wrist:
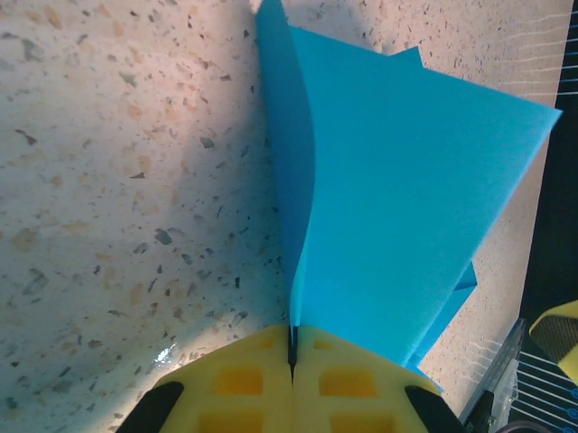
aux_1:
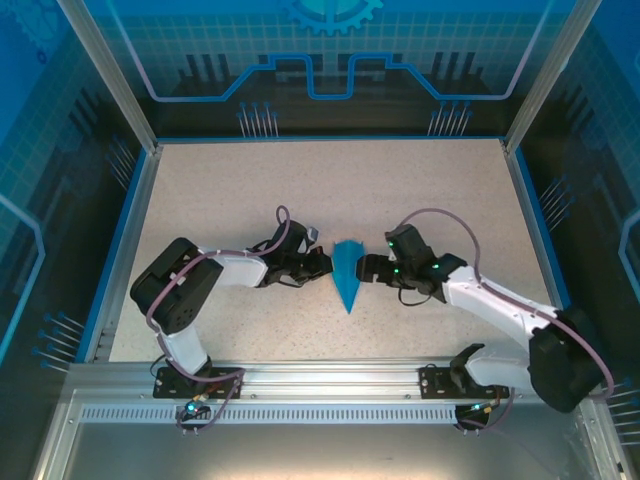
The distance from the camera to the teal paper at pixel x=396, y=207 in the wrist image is 4.8 inches.
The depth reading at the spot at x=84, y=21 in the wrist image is 2.6 inches.
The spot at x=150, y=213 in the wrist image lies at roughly 3.3 inches from the camera.
